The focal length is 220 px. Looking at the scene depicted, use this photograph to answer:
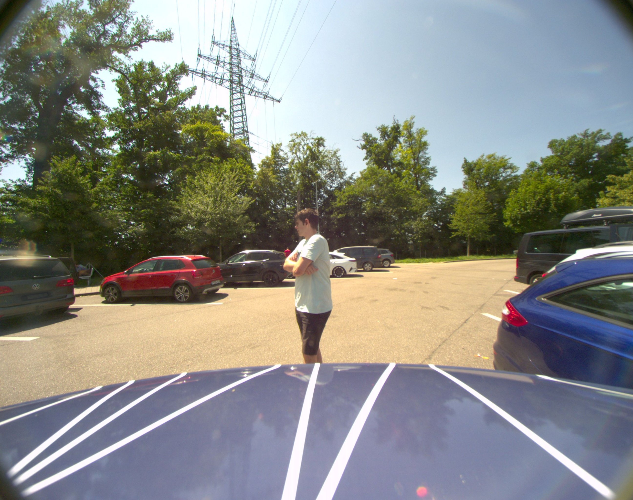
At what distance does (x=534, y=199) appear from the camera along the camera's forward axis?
24469mm

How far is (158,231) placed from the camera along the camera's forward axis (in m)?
19.7

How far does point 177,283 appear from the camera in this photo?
6.81 meters

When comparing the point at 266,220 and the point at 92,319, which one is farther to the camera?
the point at 266,220

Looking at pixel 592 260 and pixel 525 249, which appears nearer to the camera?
pixel 592 260

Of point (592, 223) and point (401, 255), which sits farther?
point (401, 255)

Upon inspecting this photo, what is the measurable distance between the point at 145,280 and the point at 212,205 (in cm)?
1063

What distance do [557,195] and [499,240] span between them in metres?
14.2

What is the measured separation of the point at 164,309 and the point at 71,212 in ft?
33.4

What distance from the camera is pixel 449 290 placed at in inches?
327

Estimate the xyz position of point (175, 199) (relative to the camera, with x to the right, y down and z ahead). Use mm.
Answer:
(-12477, -4613, 19481)

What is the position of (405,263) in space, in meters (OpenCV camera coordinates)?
(8.11, 1.00, 20.50)

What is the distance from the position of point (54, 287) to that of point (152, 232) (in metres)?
16.3

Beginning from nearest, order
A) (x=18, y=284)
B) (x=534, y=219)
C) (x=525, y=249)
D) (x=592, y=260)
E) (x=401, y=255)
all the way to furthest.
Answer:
(x=592, y=260) → (x=18, y=284) → (x=525, y=249) → (x=534, y=219) → (x=401, y=255)

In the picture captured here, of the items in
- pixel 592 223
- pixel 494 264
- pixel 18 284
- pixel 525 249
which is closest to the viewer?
pixel 18 284

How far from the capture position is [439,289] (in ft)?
27.8

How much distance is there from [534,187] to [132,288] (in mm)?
35222

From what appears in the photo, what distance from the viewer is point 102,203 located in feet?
41.6

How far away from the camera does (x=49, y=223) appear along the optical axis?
11352 millimetres

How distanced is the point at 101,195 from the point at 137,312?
33.4 feet

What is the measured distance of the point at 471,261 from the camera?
22.2 meters

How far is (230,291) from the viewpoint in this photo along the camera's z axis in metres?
9.47

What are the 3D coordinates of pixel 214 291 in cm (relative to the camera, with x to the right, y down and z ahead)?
(-346, 131, 742)
